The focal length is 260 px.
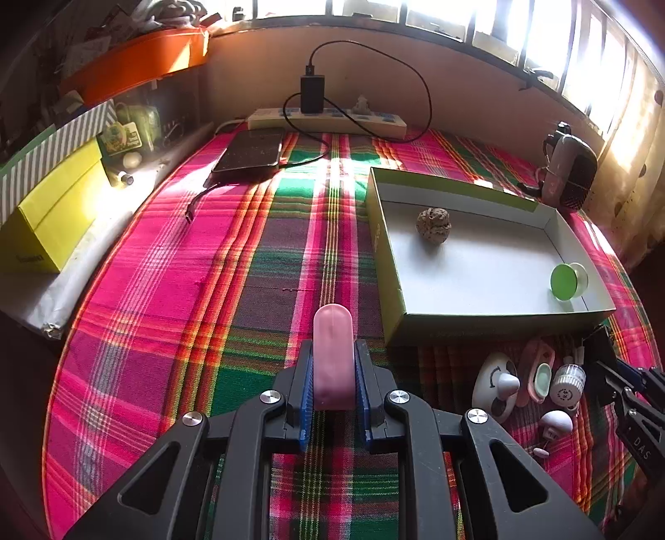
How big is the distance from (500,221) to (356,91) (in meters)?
0.369

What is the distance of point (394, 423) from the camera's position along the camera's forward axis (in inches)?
2.75

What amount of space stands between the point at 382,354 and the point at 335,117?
35.9cm

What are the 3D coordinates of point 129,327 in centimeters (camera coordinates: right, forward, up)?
(-14.1, 13.5, -3.1)

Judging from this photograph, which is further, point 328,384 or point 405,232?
point 405,232

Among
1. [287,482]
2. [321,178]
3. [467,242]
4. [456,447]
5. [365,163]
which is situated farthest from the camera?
[365,163]

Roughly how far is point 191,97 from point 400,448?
56.2cm

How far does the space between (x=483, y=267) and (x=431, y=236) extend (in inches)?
2.14

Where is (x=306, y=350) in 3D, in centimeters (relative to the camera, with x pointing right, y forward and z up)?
(-1.1, 10.7, -2.9)

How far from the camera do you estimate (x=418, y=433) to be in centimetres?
6.0

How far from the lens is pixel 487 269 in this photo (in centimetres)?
18.6

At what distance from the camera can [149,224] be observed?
200mm

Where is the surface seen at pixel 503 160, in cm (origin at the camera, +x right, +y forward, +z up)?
(34.6, 39.1, 24.7)

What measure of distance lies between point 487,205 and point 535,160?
0.477m

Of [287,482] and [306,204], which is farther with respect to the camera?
[306,204]

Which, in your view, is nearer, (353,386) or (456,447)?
(456,447)

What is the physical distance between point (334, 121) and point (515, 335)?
0.372 metres

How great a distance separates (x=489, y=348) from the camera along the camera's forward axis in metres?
0.143

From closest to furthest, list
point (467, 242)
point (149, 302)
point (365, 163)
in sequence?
1. point (149, 302)
2. point (467, 242)
3. point (365, 163)

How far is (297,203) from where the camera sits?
222 millimetres

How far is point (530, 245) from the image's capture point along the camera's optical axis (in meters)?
0.214

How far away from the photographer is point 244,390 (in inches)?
4.83

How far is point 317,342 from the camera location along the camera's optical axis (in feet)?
0.355
